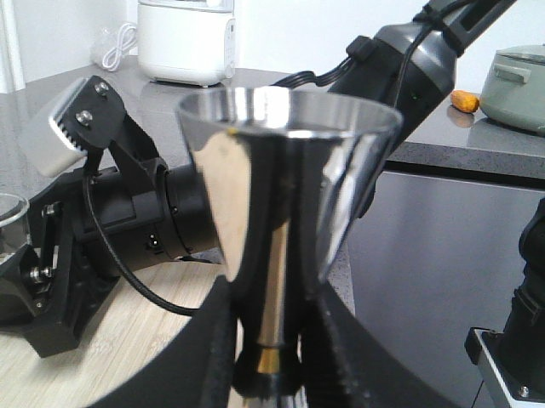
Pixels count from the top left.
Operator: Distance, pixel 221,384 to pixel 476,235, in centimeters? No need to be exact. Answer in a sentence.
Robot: In the real scene, pixel 221,384 and pixel 476,235 are separated by 80 cm, point to point.
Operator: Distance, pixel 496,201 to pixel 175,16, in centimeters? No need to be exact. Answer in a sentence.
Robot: In the real scene, pixel 496,201 and pixel 175,16 are separated by 73 cm, point to point.
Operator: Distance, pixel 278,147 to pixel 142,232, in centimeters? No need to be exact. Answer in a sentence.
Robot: In the real scene, pixel 278,147 and pixel 142,232 are separated by 19 cm, point to point.
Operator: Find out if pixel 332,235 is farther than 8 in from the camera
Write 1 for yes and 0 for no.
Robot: 0
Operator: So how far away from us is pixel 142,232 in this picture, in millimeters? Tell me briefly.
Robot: Pixel 142,232 lies at roughly 243 mm from the camera.
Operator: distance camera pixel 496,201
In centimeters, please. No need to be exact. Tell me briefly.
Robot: The range from the camera to pixel 496,201 is 74 cm.
